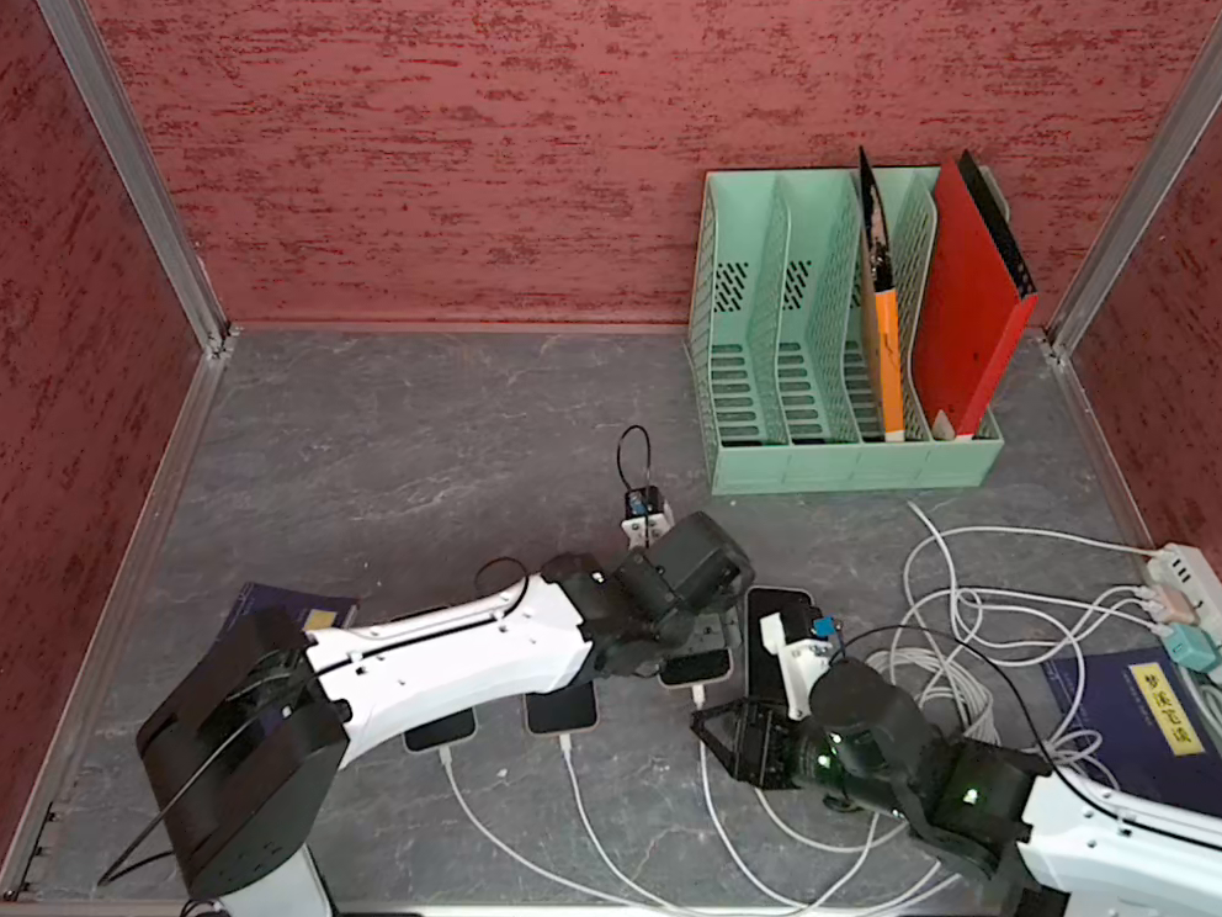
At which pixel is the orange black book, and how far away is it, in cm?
(883, 317), 86.4 cm
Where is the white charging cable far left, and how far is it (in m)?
(479, 825), 0.827 m
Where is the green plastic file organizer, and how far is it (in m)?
(785, 390), 1.156 m
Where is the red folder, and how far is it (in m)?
(982, 321), 0.866 m
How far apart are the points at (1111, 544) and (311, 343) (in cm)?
102.8
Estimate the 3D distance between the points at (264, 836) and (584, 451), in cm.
69.4
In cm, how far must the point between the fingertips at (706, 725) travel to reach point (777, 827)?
12.1
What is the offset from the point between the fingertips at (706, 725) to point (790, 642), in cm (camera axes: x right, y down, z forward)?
6.5, -8.8, -5.2
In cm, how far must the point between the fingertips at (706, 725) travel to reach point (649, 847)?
12.7
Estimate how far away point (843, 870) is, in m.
0.80
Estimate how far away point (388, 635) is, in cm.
50.6
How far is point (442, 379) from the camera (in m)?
1.18
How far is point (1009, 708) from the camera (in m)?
0.92
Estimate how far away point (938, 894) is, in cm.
79.1
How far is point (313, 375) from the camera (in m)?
1.19
